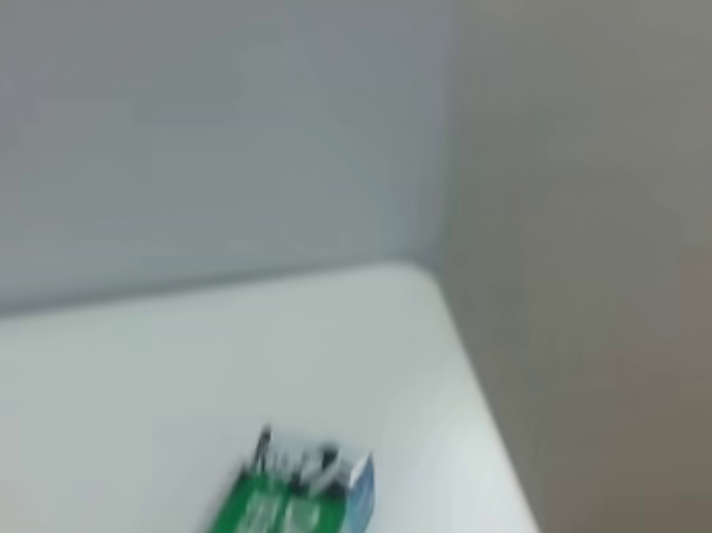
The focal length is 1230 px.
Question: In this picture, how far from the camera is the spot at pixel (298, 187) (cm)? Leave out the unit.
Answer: 72.8

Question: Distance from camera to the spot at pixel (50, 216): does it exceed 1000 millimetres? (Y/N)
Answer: N

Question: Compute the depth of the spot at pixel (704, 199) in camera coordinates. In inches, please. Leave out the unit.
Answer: 35.3

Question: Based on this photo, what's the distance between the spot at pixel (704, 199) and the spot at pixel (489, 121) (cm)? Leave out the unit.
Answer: 19.2

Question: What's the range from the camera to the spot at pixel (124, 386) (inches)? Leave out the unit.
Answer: 26.9

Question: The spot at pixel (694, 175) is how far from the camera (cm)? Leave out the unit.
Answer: 87.5

